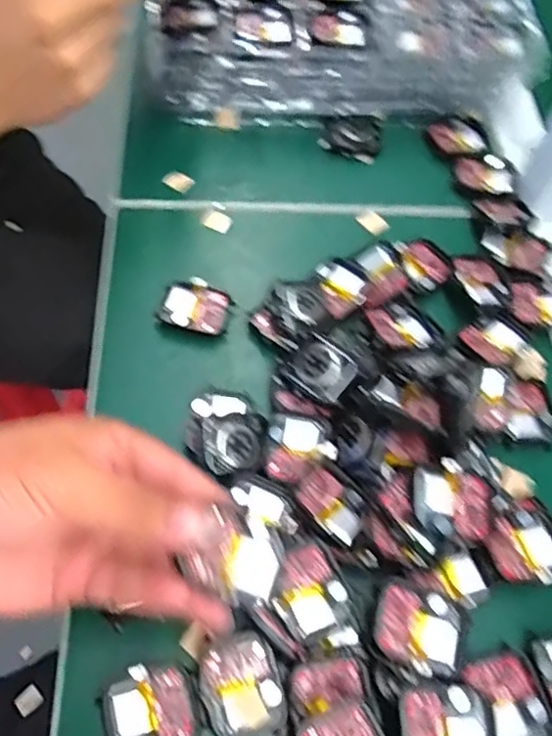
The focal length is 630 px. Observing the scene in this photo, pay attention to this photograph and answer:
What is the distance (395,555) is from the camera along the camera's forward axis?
12.63 inches

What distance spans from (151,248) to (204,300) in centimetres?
6.5

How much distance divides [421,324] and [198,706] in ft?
0.839

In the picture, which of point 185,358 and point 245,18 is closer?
point 185,358

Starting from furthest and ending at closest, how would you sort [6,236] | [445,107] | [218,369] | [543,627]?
1. [6,236]
2. [445,107]
3. [218,369]
4. [543,627]

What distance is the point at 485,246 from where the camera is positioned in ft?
1.506

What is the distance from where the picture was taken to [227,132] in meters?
0.503

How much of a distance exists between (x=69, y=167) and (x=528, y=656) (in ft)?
2.154

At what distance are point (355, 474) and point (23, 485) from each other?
184 mm

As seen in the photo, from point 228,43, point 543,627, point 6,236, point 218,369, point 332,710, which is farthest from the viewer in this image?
point 6,236

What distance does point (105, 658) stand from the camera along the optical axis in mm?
307

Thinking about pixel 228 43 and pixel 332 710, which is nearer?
pixel 332 710

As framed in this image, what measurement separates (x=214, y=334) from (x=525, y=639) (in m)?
0.239

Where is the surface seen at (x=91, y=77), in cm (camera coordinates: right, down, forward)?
(-11.0, -17.2, 36.3)

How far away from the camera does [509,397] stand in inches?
15.26

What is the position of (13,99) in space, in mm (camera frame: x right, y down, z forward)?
(-155, -159, 358)

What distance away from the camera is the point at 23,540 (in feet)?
0.804

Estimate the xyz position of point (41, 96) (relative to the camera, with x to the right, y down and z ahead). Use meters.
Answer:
(-0.139, -0.161, 0.359)

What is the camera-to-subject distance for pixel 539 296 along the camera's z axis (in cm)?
44.2

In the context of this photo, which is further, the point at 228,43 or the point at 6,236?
the point at 6,236

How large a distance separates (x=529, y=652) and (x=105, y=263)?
0.341 metres

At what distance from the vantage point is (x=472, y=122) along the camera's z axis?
0.523 meters

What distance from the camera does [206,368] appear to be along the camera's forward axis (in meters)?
0.398
